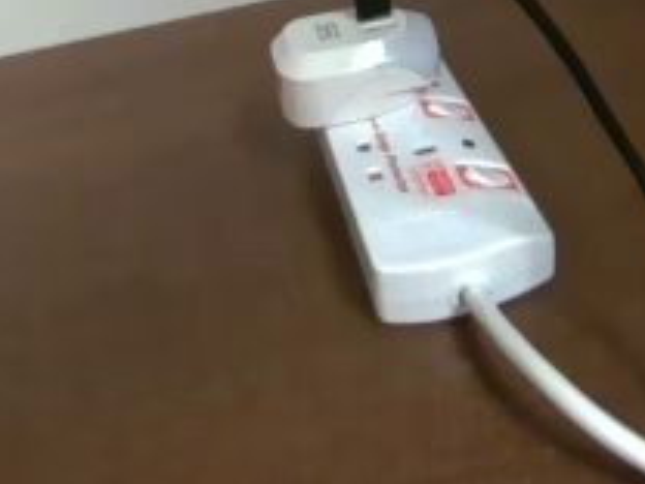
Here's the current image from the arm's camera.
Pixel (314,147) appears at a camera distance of 0.467 meters.
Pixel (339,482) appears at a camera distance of 0.313 meters.
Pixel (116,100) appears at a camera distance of 0.531 meters.
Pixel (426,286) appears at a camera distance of 0.356 meters.
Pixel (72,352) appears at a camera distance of 0.372 meters.
